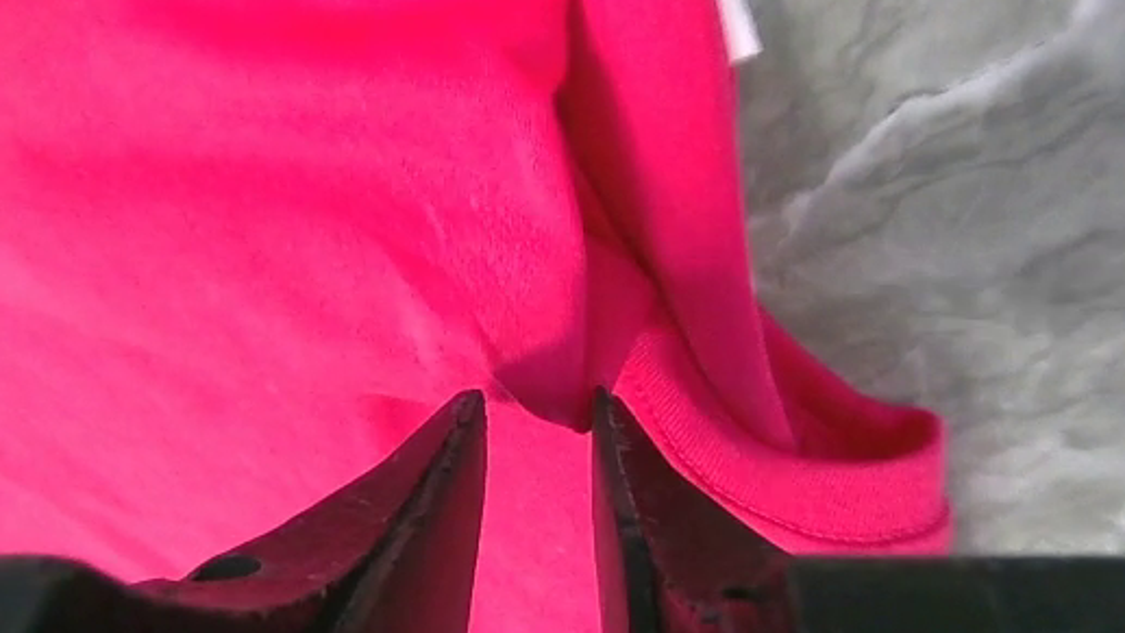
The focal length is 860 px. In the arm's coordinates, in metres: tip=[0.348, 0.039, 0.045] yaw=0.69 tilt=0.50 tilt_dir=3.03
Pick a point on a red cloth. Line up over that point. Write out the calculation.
Red cloth: pixel (294, 116)
Going straight down, the gripper lands at: (556, 382)
Error right in the image ≈ -0.053 m
Error up in the image ≈ 0.043 m
Image right, in the arm's axes = (cos(yaw), sin(yaw)) = (cos(0.69), sin(0.69)) = (0.771, 0.637)
Image up, in the arm's axes = (-sin(yaw), cos(yaw)) = (-0.637, 0.771)
Move = error right × image right + error up × image up = -0.053 × (0.771, 0.637) + 0.043 × (-0.637, 0.771) = (-0.068, -0.001) m
Goal = tip + move = (0.348, 0.039) + (-0.068, -0.001) = (0.280, 0.038) m
Distance to move = √((-0.068)² + (-0.001)²) = 0.068 m
Lined up before the move (within 0.02 m)? 0.068 ≥ 0.02, so no
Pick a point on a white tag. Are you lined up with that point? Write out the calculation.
White tag: pixel (738, 27)
Going straight down, the gripper lands at: (556, 382)
Error right in the image ≈ 0.024 m
Error up in the image ≈ 0.061 m
Image right, in the arm's axes = (cos(yaw), sin(yaw)) = (cos(0.69), sin(0.69)) = (0.771, 0.637)
Image up, in the arm's axes = (-sin(yaw), cos(yaw)) = (-0.637, 0.771)
Move = error right × image right + error up × image up = 0.024 × (0.771, 0.637) + 0.061 × (-0.637, 0.771) = (-0.020, 0.062) m
Goal = tip + move = (0.348, 0.039) + (-0.020, 0.062) = (0.328, 0.101) m
Distance to move = √((-0.020)² + 0.062²) = 0.065 m
Lined up (within 0.02 m)? 0.065 ≥ 0.02, so no
